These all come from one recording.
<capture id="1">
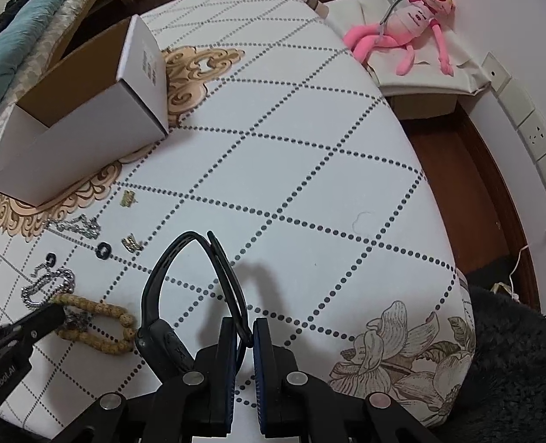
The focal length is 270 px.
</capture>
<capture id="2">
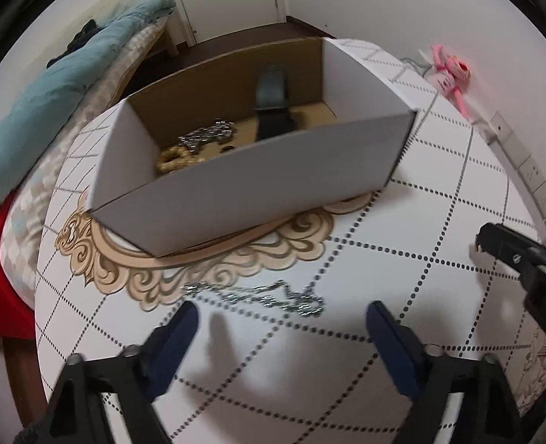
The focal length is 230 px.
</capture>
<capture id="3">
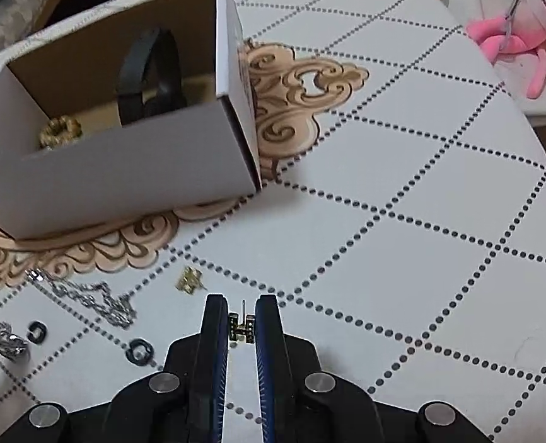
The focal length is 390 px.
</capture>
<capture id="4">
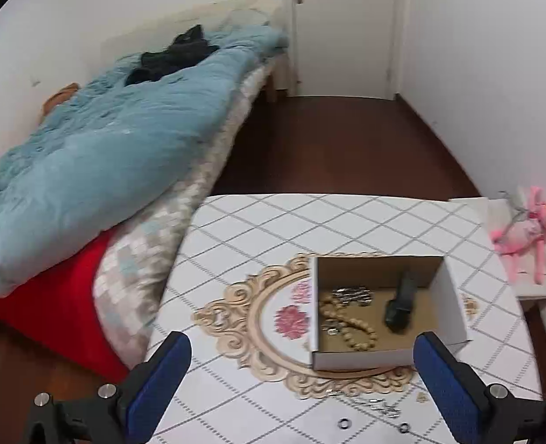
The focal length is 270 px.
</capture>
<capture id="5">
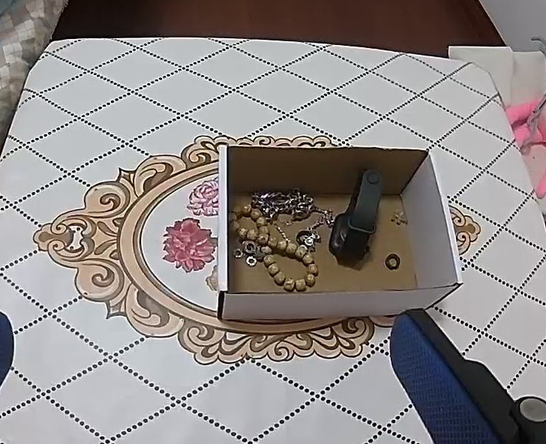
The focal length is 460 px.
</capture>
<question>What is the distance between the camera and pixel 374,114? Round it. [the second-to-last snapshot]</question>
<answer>72 inches</answer>
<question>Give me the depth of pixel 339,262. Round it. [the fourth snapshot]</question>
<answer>12 inches</answer>
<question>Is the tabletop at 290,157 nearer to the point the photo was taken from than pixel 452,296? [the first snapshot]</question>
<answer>No</answer>
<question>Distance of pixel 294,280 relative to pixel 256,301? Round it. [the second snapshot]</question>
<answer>1 inch</answer>
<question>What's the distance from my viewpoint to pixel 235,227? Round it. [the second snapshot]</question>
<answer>6 inches</answer>
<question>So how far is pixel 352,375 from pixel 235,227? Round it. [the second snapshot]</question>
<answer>4 inches</answer>
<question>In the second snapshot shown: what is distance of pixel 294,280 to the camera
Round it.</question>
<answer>5 inches</answer>
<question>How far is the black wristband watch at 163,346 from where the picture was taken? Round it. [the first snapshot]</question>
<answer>4 inches</answer>
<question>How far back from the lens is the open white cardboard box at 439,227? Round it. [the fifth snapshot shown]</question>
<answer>14 inches</answer>
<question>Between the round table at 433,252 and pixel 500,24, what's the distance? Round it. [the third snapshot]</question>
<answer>25 inches</answer>
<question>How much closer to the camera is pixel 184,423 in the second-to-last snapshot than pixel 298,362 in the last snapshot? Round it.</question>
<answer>4 inches</answer>
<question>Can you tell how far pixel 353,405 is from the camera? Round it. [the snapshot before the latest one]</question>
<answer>10 inches</answer>
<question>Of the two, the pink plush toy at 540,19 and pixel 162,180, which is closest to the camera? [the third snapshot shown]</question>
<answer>Pixel 162,180</answer>
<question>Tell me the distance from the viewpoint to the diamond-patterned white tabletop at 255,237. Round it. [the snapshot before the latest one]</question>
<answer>17 inches</answer>
